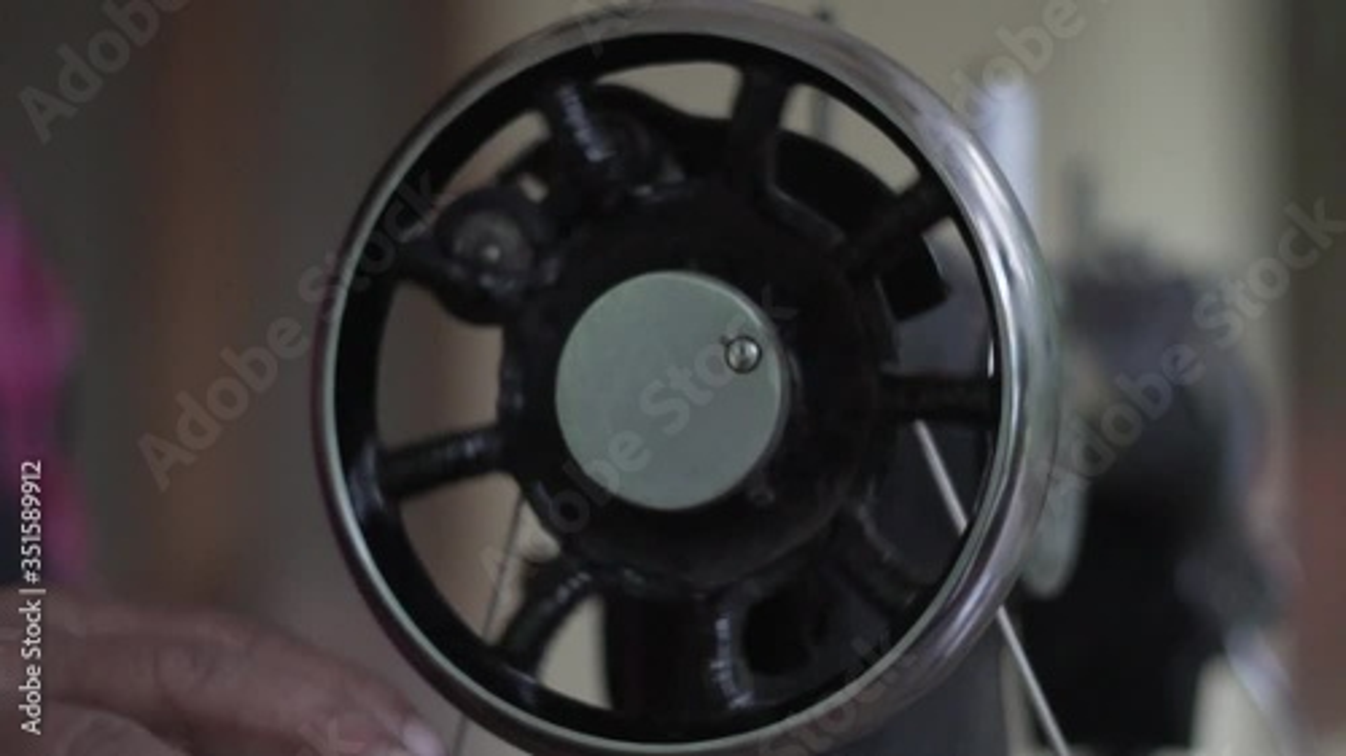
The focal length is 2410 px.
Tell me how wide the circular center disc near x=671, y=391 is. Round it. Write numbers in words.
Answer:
Four centimetres.
